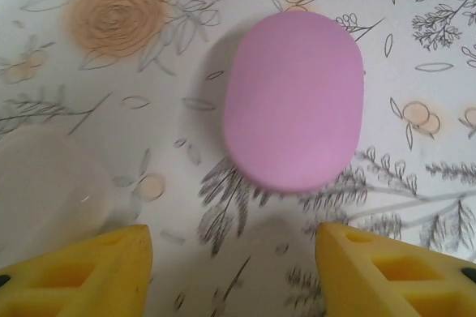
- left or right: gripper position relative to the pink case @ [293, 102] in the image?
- left
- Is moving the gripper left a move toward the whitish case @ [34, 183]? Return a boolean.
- true
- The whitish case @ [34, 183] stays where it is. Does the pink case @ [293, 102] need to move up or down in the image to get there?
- down
